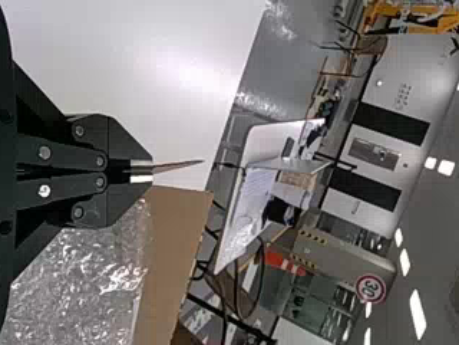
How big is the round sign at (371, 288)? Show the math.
True size ≈ 42.2 cm
Endpoints: (356, 288), (385, 288)
Size in pixels = 385 - 356 = 29 px
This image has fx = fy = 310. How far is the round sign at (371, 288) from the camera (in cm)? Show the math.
Distance = focal length · true size / size in pixels = 310 · 42.2 / 29 = 451.1 cm
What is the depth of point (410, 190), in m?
9.643
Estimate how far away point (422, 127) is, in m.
9.445
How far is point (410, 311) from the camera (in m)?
5.384
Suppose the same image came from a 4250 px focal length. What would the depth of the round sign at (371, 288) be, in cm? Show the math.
Distance = focal length · true size / size in pixels = 4250 · 42.2 / 29 = 6184.5 cm
